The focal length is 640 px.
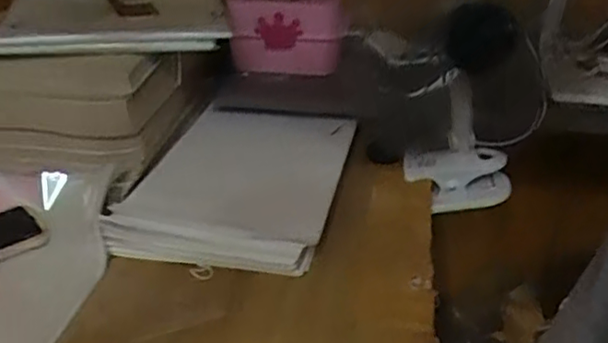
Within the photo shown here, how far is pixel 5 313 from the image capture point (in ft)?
2.017

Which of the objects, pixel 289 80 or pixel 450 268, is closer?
pixel 289 80

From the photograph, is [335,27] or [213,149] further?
[335,27]

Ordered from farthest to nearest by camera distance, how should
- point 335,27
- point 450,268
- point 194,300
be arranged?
point 450,268 > point 335,27 > point 194,300

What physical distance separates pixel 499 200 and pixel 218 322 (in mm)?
421

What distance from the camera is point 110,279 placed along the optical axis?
64.0cm

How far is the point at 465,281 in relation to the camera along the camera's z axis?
1088mm

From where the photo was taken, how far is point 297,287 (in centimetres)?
62.9

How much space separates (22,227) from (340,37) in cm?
50.5

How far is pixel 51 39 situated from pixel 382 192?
42.2cm

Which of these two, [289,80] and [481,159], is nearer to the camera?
[481,159]

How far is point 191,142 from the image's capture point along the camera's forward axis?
836mm

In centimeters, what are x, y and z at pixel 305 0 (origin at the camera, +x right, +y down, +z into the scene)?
(0.2, -23.9, 90.3)

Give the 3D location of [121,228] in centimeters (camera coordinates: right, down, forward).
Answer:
(-19.2, 6.0, 67.8)

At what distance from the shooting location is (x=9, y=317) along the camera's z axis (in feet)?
2.010

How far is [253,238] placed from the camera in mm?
655

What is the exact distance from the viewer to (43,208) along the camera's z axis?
75.0 cm

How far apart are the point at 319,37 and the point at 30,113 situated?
1.330ft

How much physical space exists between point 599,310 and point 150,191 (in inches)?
21.42

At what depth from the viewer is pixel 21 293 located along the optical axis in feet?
2.083

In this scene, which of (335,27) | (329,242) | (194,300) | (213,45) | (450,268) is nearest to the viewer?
(194,300)

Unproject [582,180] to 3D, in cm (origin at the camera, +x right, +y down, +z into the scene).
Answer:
(48.0, 1.5, 111.0)

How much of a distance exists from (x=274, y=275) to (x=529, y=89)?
40.5 centimetres
